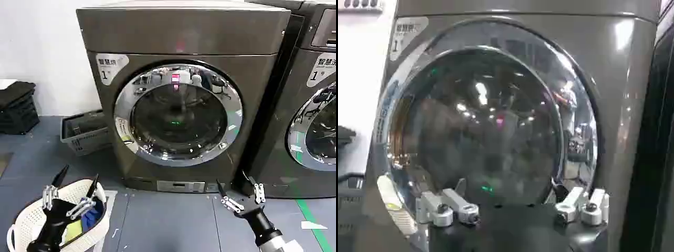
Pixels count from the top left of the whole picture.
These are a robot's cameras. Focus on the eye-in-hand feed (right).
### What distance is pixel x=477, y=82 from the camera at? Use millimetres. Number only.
532

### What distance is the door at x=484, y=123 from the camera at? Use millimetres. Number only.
525

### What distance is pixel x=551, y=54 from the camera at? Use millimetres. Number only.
467

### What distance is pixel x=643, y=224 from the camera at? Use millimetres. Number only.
450

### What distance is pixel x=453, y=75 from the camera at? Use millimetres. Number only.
541

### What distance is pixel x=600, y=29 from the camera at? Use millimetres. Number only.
472

